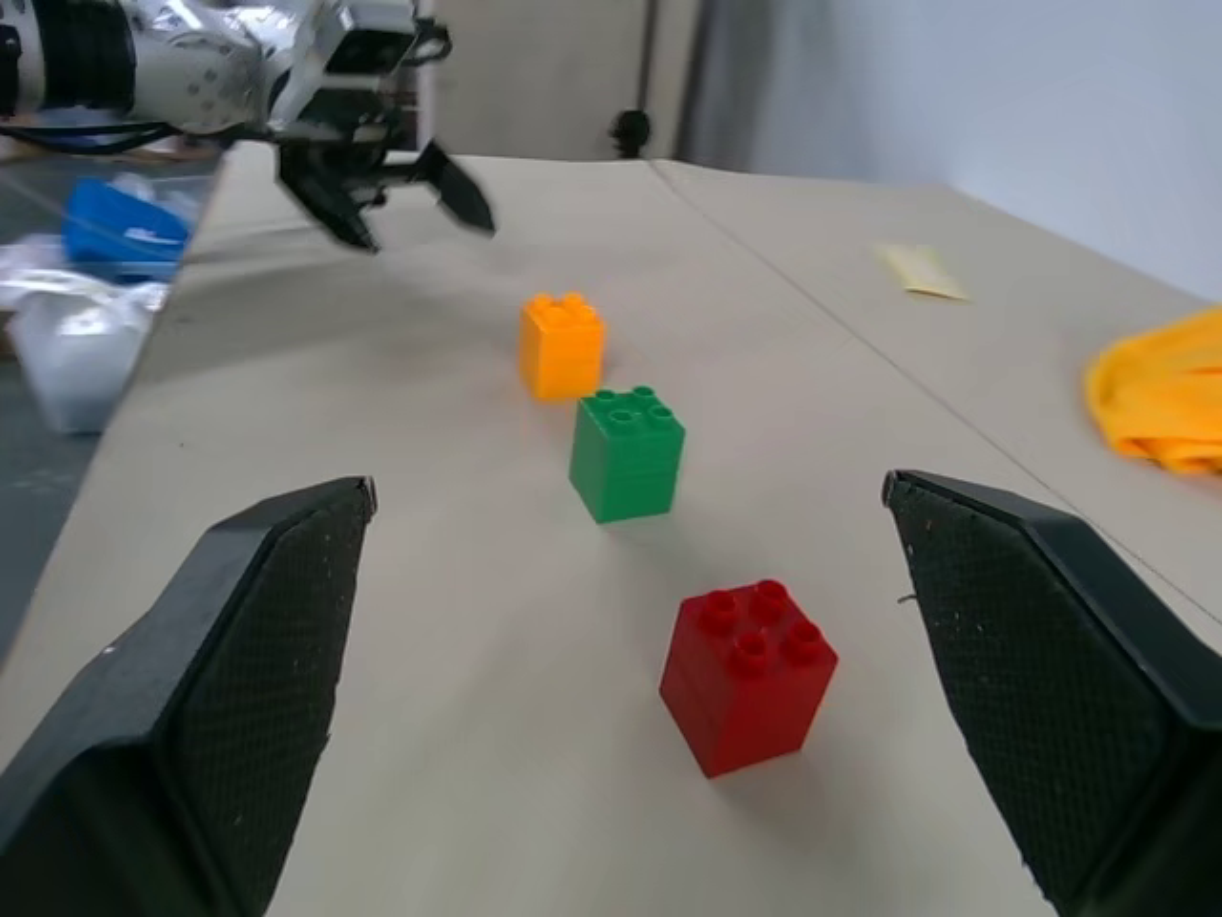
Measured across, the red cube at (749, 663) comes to 50 mm.
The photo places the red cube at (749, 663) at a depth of 186 mm.
